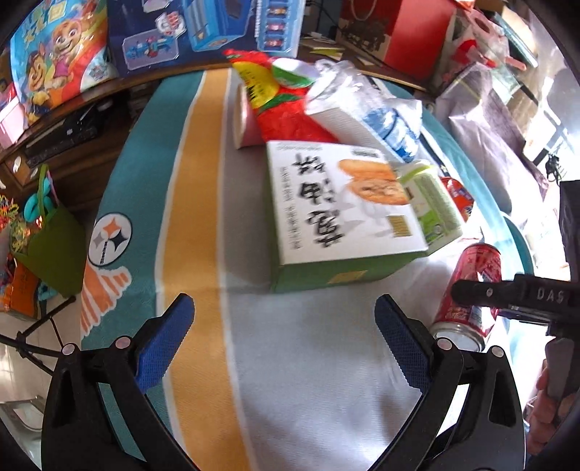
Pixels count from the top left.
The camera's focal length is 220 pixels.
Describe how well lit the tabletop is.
Brightly and clearly lit
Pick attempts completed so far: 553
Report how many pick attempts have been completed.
553 pick attempts have been completed so far.
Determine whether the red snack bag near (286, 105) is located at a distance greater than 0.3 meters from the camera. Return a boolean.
false
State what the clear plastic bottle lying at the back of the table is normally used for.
It is normally used for holding a drink such as water.
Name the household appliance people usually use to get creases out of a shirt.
A clothes iron
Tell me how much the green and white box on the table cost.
I can't tell what the box cost from the photo.
